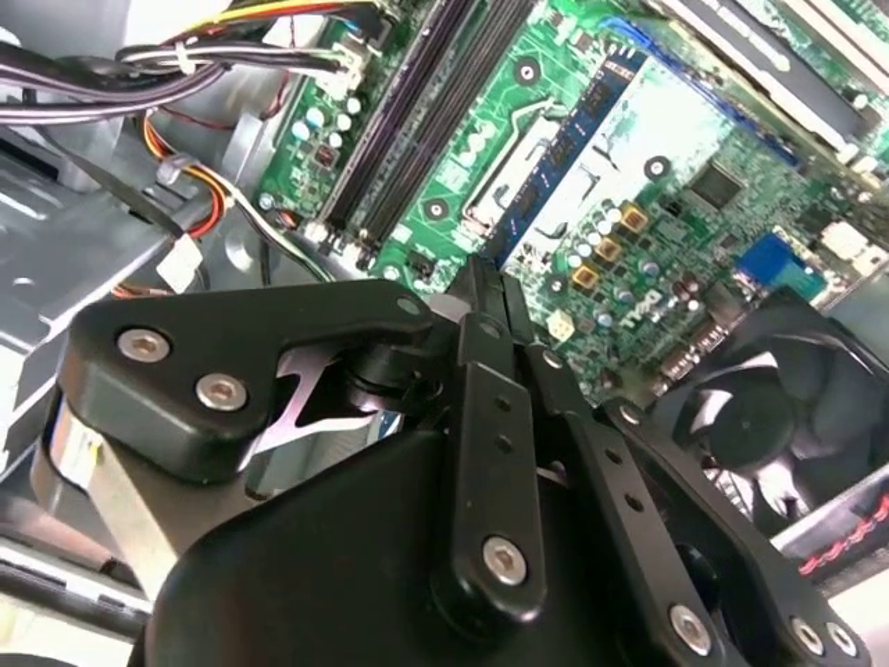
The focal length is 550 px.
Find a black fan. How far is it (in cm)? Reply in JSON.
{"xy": [782, 410], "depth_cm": 20.2}
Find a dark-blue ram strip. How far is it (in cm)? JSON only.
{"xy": [510, 223], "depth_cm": 18.6}
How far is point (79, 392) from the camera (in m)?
0.07
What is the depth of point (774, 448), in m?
0.20
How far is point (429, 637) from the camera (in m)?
0.06
